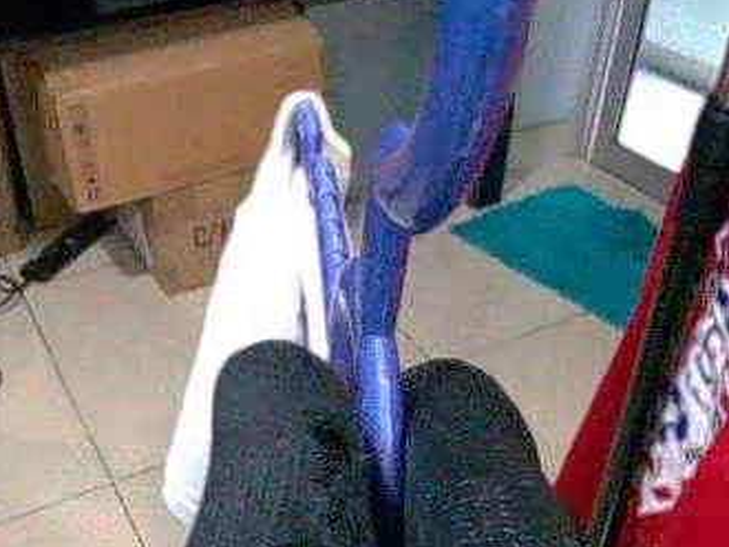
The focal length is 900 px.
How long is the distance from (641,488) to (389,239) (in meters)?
0.585

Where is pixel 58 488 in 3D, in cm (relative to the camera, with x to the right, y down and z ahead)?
(-42.3, 29.8, 118.2)

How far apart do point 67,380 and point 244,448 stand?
1372 millimetres

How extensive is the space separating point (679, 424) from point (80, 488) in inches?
34.63

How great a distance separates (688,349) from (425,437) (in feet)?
1.684

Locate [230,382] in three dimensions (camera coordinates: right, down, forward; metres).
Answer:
(-0.013, 0.010, 0.083)

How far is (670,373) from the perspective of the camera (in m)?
0.567

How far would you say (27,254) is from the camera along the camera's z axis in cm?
164.9

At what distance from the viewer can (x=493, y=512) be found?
67 millimetres

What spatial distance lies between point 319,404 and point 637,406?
1.789 feet

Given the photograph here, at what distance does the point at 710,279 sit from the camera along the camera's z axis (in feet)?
1.738

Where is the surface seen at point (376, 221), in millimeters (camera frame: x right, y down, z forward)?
(1, -4, 78)

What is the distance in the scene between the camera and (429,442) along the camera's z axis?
0.252 ft

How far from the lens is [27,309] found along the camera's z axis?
1508 millimetres

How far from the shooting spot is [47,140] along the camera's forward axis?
1.451m

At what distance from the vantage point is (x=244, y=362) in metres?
0.085

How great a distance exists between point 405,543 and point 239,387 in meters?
0.022

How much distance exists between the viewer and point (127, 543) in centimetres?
110.5
